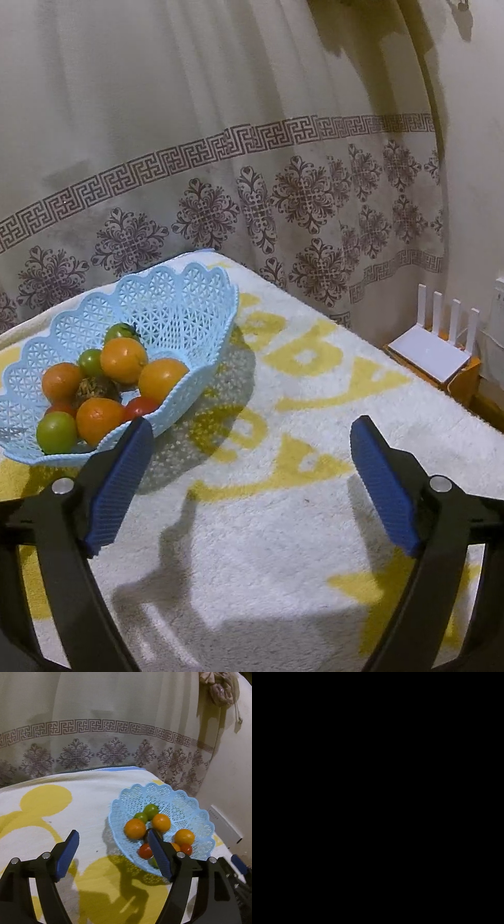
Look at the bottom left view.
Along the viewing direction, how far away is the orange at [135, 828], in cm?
Around 19.9 cm
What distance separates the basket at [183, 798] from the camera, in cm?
Around 27.2 cm
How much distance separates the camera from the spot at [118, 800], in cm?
Around 22.8 cm
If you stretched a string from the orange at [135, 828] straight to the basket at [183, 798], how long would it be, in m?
Around 0.154 m
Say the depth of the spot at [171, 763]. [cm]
Around 57.0 cm
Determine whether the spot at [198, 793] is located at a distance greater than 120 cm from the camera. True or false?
False
